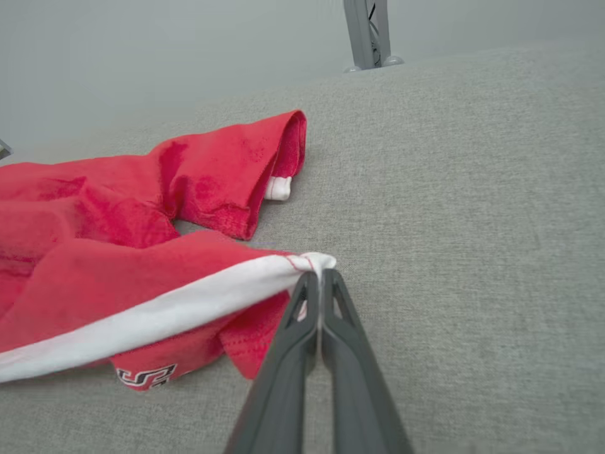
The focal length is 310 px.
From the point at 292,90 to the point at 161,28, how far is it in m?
0.402

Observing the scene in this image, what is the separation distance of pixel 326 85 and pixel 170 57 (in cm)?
44.3

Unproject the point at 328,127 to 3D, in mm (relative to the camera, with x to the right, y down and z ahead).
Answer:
(20, -76, 246)

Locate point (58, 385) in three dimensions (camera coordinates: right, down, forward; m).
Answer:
(-0.139, 0.090, 0.171)

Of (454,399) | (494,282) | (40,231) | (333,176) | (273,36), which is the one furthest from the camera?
(273,36)

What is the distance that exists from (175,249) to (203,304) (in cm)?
2.9

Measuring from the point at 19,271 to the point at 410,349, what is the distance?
0.655 ft

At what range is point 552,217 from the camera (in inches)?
5.67

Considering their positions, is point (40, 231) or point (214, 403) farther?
point (40, 231)

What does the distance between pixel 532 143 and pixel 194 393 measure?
229 mm

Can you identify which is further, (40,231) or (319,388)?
(40,231)

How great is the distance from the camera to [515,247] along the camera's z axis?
14.0 centimetres

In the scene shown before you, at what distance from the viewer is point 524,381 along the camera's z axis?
0.352ft

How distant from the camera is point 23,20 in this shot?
59.6cm

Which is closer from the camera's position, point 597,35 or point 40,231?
point 40,231

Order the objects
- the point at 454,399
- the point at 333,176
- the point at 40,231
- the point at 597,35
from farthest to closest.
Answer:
the point at 597,35, the point at 333,176, the point at 40,231, the point at 454,399

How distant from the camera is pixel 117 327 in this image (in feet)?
0.407

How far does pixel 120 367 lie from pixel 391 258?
0.129 m

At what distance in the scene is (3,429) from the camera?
16.7 cm

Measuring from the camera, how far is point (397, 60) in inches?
21.82

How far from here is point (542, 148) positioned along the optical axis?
6.83 inches

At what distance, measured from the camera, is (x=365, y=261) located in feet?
0.515

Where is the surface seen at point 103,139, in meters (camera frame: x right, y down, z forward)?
(-0.234, -0.102, 0.381)
